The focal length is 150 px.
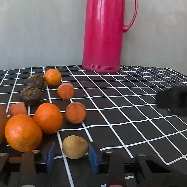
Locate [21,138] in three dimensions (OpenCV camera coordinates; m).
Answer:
(-0.069, 0.044, 0.129)

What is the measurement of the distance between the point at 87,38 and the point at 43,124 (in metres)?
0.37

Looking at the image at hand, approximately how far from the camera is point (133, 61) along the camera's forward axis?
0.64 metres

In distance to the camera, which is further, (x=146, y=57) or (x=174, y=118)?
(x=146, y=57)

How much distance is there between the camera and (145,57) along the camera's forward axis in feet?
2.14

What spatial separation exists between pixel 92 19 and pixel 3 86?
320mm

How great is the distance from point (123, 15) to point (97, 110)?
35.0 centimetres

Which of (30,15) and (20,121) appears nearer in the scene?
(20,121)

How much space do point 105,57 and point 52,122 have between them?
338 millimetres

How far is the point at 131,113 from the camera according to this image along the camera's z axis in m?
0.26

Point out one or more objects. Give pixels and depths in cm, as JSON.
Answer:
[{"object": "table", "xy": [132, 123], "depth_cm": 22.8}, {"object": "small tan fruit", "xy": [74, 147], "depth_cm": 14.0}, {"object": "oranges", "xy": [23, 132], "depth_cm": 13.2}]

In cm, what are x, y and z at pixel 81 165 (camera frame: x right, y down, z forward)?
(-1.1, 7.4, 14.2)

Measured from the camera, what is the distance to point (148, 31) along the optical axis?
1.999ft

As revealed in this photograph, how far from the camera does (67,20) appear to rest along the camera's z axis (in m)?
0.47

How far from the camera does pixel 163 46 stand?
670 millimetres

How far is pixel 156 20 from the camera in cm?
60.0

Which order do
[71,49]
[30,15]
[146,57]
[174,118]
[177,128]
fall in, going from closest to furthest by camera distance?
1. [177,128]
2. [174,118]
3. [30,15]
4. [71,49]
5. [146,57]

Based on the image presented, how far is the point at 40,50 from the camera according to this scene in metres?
0.48
